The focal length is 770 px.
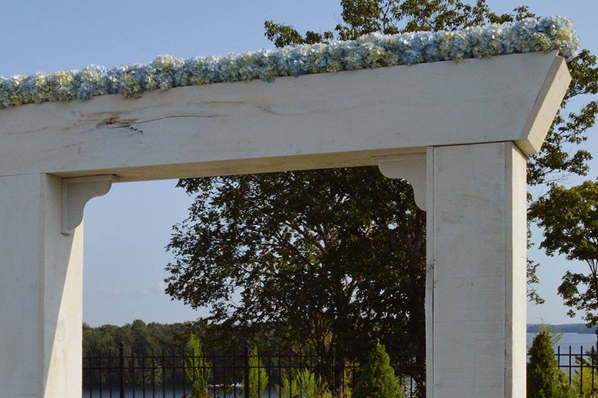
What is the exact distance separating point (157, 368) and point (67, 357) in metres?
4.83

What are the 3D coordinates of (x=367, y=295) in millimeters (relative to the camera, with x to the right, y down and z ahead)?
(1042, 1458, 11633)

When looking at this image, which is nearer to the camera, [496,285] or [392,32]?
[496,285]

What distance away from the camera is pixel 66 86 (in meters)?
4.80

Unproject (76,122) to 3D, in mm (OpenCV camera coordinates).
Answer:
(-1390, -480, 4793)

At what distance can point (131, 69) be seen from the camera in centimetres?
470

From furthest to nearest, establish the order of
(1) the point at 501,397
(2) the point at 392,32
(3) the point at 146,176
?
(2) the point at 392,32
(3) the point at 146,176
(1) the point at 501,397

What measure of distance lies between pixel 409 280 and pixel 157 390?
431 cm

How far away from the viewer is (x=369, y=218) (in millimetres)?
11727

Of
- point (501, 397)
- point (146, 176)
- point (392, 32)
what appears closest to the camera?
point (501, 397)

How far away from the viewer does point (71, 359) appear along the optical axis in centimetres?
501

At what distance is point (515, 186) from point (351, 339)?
7.70 metres

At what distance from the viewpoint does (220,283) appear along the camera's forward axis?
12.5m

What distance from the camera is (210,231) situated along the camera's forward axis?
1270cm

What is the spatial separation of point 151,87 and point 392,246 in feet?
25.6

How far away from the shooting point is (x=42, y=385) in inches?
186

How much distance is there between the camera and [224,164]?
181 inches

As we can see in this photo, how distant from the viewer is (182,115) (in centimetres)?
456

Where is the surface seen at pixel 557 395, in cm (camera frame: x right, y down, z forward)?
(267, 203, 795)

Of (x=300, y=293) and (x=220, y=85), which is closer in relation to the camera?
(x=220, y=85)

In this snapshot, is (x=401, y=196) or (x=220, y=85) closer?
(x=220, y=85)

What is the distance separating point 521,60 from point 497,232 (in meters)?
0.90

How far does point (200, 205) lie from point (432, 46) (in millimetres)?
8991
